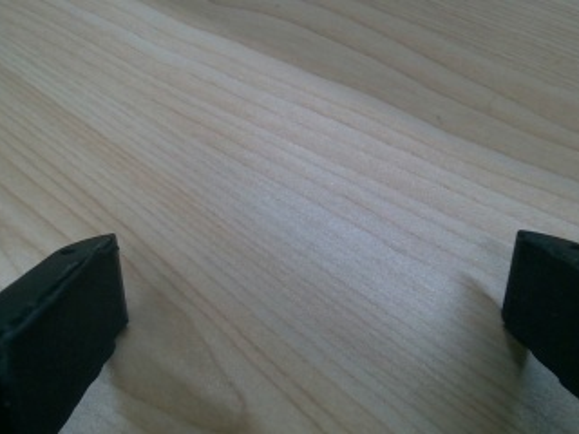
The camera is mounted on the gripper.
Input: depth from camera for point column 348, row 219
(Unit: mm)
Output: Close to 111 mm.
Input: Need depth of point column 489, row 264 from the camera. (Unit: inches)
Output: Roughly 4.2 in from the viewpoint.
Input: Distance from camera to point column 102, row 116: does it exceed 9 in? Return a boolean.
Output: false
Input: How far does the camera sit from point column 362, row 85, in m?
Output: It's roughly 0.135 m from the lens.
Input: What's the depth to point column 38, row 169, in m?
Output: 0.115 m.
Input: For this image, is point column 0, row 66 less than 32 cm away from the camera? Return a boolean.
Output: true
